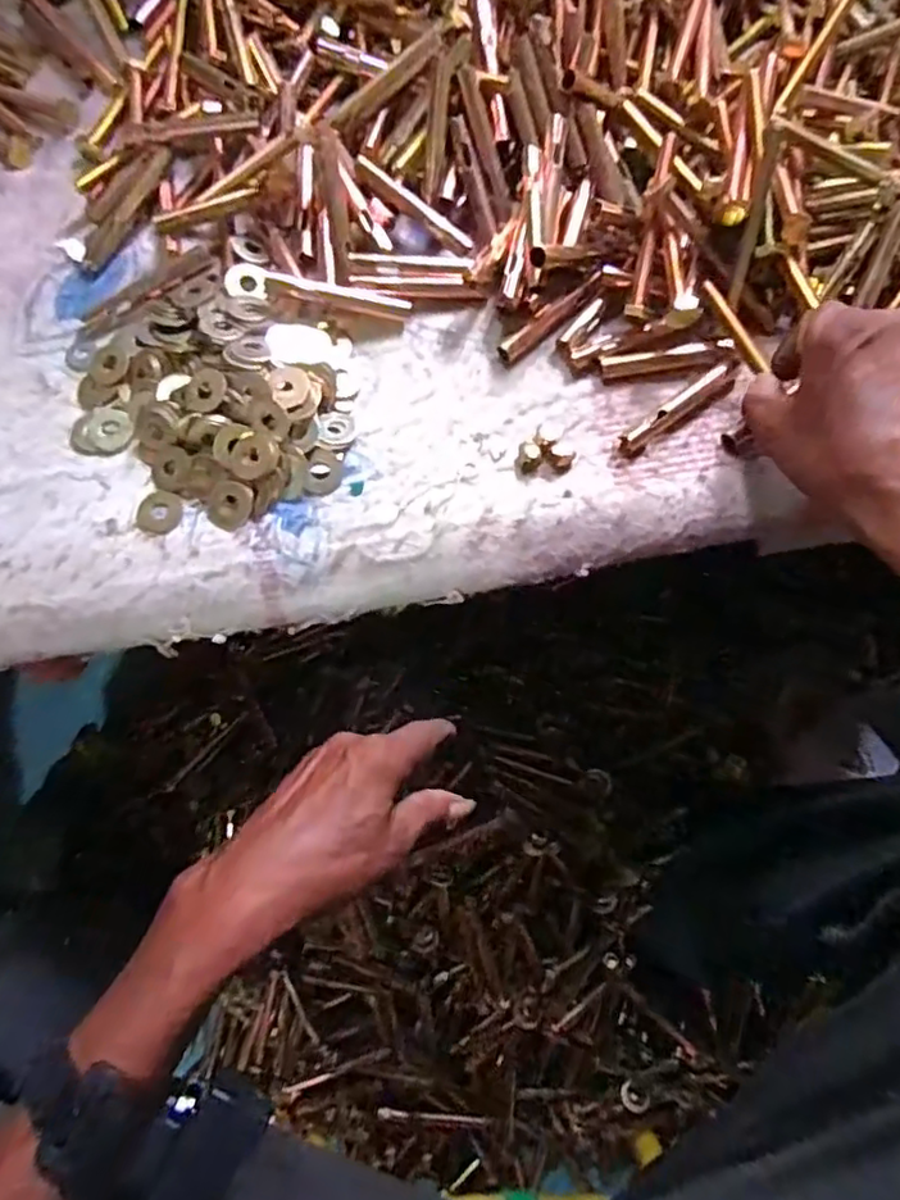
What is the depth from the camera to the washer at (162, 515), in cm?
41.2
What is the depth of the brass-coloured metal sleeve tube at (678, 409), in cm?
42.5
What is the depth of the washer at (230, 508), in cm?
40.9
